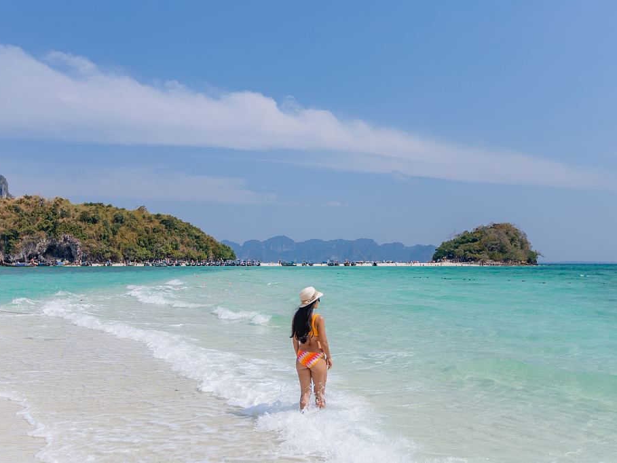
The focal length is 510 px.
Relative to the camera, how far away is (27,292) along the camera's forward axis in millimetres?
28407

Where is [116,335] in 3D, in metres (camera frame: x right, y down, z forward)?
(-5.06, 2.73, 13.22)

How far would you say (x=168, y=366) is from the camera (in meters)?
9.21

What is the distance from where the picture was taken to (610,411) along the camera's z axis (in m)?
6.82

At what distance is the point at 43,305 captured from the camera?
21567mm

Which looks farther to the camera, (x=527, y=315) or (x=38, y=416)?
(x=527, y=315)

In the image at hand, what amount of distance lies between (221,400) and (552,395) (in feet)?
15.6

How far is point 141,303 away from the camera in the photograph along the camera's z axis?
22.3m

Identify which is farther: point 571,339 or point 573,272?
point 573,272

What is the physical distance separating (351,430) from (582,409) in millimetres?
3346

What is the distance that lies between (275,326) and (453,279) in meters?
37.9

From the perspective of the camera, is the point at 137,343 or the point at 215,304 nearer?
the point at 137,343

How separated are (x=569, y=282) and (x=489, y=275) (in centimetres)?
2150

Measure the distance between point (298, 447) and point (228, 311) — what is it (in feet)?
42.7

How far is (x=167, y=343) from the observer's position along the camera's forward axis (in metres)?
11.6

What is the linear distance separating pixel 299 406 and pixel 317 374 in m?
0.58

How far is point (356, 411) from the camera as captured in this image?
650 cm

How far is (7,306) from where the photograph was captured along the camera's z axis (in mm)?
20985

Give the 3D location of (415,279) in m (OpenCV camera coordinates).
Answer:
(10.07, 4.54, 48.31)

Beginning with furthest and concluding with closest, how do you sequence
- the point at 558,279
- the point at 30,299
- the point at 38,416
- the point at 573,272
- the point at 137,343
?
the point at 573,272 > the point at 558,279 > the point at 30,299 > the point at 137,343 > the point at 38,416

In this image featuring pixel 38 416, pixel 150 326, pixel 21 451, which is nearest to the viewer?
pixel 21 451

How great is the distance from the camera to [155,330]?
1373 cm

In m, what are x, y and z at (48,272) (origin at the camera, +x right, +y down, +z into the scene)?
(-34.97, 5.54, 67.26)
